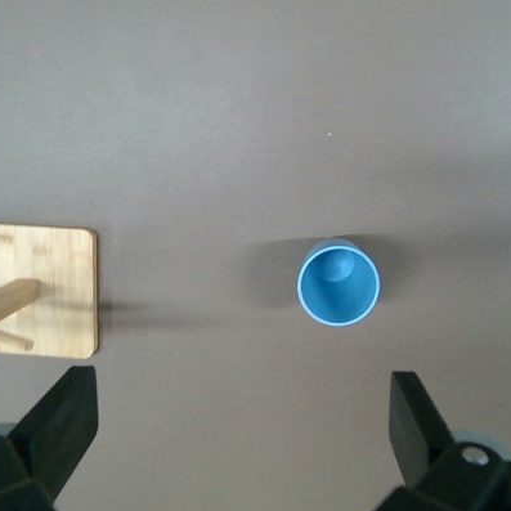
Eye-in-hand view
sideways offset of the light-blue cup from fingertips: right: 83 mm
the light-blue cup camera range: 579 mm
